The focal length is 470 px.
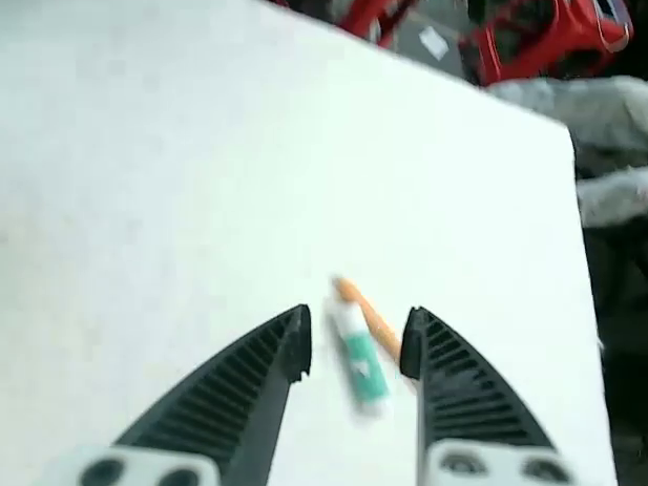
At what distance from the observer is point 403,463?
0.345 m

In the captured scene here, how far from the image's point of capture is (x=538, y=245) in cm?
48.0

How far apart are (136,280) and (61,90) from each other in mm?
133

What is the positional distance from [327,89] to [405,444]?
0.964 feet

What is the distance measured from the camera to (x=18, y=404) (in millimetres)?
252

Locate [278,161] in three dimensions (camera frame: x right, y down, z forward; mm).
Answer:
(-35, -63, 367)

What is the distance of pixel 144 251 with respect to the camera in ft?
0.994

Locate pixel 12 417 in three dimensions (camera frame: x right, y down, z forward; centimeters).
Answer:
(-16.1, 9.0, 24.9)

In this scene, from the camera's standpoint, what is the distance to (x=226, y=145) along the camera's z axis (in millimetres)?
351

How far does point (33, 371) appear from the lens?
0.849ft

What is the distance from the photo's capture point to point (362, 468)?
329 millimetres

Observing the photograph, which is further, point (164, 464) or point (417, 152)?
point (417, 152)

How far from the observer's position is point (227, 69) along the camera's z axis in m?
0.371

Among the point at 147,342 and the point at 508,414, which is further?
the point at 147,342

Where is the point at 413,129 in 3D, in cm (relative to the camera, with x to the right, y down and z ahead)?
(8.4, -10.7, 44.4)

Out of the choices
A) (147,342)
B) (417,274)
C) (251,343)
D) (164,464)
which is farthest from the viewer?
(417,274)

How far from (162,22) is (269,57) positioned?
0.083 meters

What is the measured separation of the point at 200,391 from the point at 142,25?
1.088 ft

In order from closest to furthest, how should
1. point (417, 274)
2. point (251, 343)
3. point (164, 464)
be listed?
point (164, 464) < point (251, 343) < point (417, 274)

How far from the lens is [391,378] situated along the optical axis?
1.177ft

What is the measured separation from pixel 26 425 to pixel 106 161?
0.524ft

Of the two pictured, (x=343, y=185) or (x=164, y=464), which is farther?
(x=343, y=185)

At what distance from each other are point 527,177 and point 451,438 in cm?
47.6
